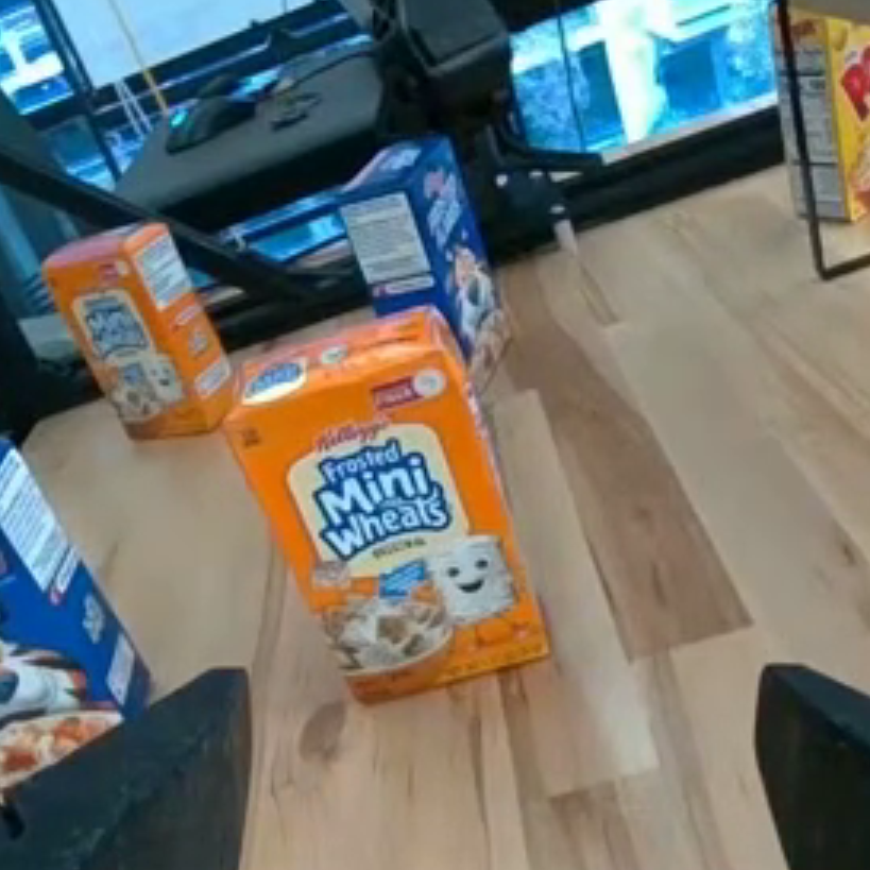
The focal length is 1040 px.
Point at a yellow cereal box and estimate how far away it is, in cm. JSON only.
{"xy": [862, 78], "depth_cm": 54.4}
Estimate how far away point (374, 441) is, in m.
0.318
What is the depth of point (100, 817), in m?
0.072
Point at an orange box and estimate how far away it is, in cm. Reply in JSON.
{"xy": [368, 460], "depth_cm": 32.2}
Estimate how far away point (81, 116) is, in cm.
334.0
